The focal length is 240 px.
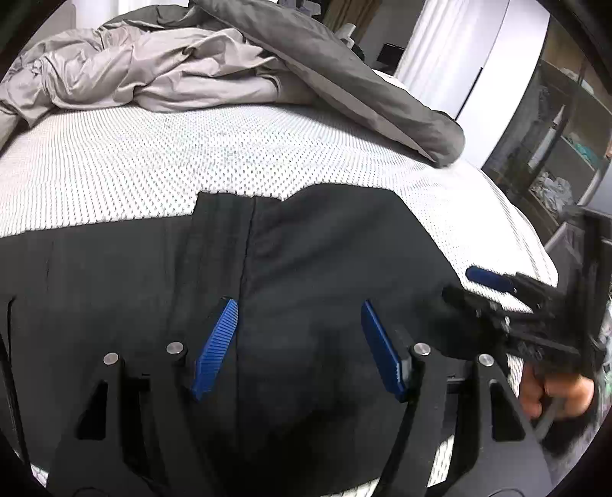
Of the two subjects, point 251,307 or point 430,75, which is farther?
point 430,75

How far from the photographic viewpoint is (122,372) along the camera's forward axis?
60mm

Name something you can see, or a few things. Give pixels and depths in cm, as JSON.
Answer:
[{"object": "rumpled grey duvet", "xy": [191, 73], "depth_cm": 37.1}, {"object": "white mattress", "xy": [153, 161], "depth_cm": 27.5}]

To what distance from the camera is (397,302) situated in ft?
0.62

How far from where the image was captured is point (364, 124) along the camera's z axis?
54.7cm

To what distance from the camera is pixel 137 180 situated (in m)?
0.24

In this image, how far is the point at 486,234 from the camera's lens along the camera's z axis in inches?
17.39

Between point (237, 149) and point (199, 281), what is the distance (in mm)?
264

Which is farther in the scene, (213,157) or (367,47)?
(367,47)

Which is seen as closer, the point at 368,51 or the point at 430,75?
the point at 430,75

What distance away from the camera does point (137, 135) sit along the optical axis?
1.019 ft

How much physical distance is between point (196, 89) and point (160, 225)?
0.38 metres

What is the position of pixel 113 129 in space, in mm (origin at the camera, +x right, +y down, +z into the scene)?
(-350, -216, 303)

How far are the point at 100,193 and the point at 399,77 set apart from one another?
2.30 m

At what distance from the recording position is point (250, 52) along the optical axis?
1.322 ft

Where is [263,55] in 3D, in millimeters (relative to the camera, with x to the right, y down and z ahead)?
(-86, -449, 430)

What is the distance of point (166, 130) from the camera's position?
34.3 centimetres

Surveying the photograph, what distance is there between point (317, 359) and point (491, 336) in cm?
14.8
